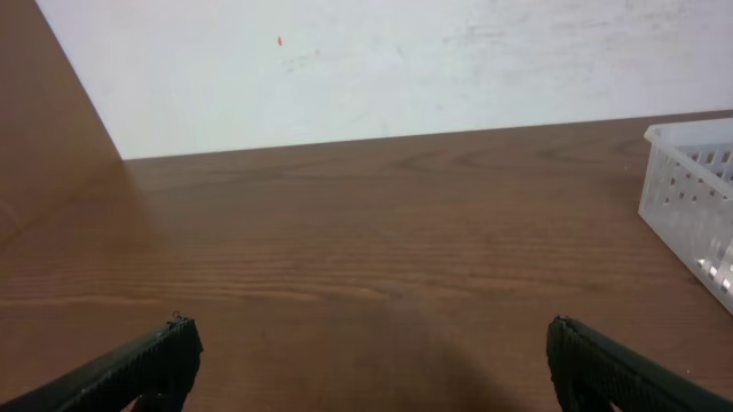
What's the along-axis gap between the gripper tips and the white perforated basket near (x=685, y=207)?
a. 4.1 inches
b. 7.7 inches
b. 7.7 inches
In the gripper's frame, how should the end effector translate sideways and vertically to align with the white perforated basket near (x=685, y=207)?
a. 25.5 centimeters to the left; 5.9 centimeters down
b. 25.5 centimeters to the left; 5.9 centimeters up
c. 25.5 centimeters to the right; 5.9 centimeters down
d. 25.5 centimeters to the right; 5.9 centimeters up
c. 25.5 centimeters to the right; 5.9 centimeters down
